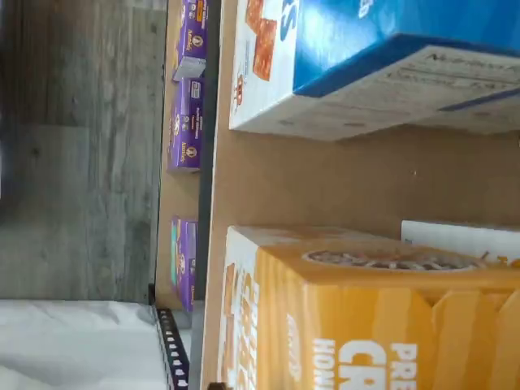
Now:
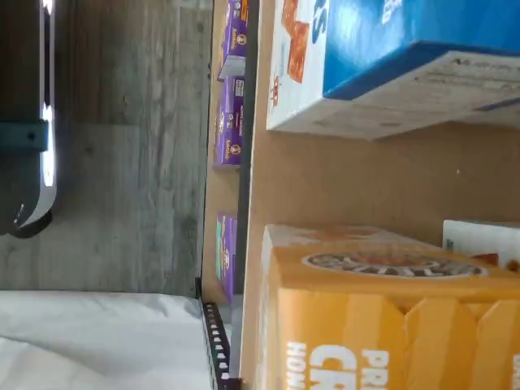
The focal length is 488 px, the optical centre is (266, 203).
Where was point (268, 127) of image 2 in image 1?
[231, 126]
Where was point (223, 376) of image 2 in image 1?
[180, 383]
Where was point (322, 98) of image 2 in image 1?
[291, 95]
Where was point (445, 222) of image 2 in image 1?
[403, 222]
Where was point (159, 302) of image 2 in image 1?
[111, 309]
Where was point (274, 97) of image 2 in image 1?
[237, 96]
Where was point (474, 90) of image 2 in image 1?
[443, 88]
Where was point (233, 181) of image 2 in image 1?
[188, 185]
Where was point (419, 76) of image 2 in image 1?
[392, 72]
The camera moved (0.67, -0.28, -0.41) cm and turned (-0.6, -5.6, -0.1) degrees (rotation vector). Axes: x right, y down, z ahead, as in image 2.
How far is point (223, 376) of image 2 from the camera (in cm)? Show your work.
Same point in image 1: (180, 383)
Lens distortion: small
With the camera's turn undone = (180, 383) rotated by (0.6, 5.6, 0.1) degrees = (228, 375)
Disparity in x = 228 − 223 = 5 px, too small to triangulate
Depth by eye ≈ 58.7 cm
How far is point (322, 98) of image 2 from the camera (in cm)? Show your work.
Same point in image 1: (291, 95)
Lens distortion: small
With the camera's turn undone = (291, 95) rotated by (0.6, 5.6, 0.1) degrees = (340, 89)
Disparity in x = 340 − 322 = 18 px
Pixels from centre = 340 − 266 = 74 px
Depth = (focal length × move right − pixels from centre × move ahead) ÷ disparity = (488 × 0.67 − 74 × (-0.41)) ÷ 18 = (326.96 − (-30.34)) ÷ 18 = 357.3 ÷ 18 = 19.9 cm
